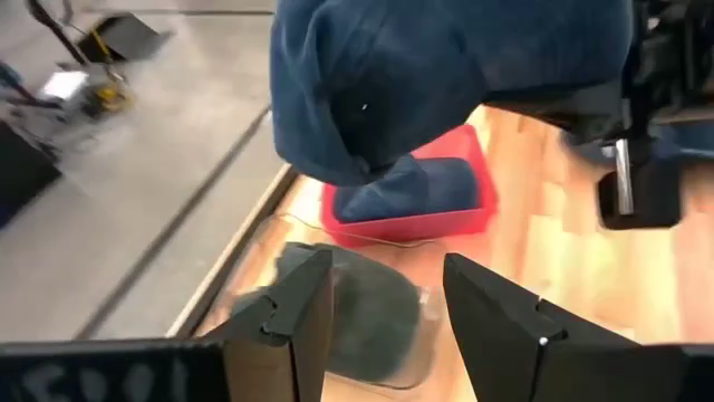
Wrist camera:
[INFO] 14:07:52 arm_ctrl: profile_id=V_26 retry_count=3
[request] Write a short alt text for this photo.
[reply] Robot wrist view of fabric items on a wooden surface
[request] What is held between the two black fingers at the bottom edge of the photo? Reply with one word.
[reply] Nothing
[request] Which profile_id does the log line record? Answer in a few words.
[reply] V_26
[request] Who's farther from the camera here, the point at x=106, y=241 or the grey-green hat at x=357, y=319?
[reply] The point at x=106, y=241 is the farther one.
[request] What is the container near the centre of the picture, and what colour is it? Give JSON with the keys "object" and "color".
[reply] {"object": "bin", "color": "red"}
